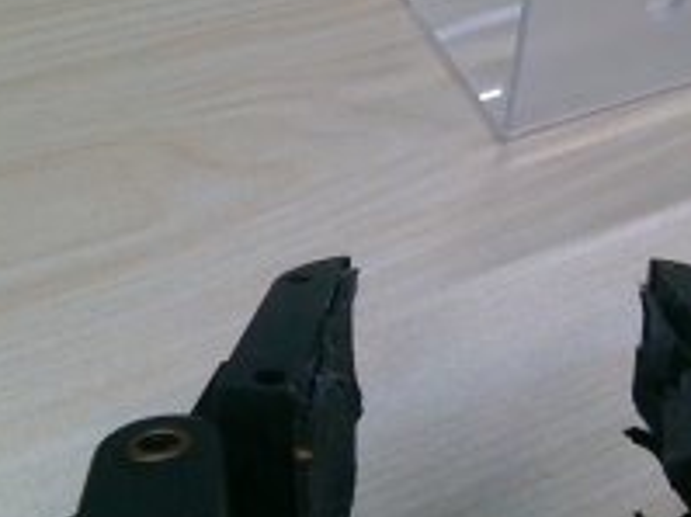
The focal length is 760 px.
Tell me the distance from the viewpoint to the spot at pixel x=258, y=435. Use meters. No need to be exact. 0.07 meters
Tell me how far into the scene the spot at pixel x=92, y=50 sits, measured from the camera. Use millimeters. 212 millimeters
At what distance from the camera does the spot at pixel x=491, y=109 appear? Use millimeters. 190 millimeters
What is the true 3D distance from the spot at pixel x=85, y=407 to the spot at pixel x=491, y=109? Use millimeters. 116 millimeters
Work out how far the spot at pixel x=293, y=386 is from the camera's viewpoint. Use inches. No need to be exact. 3 inches
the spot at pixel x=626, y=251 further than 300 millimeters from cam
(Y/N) N
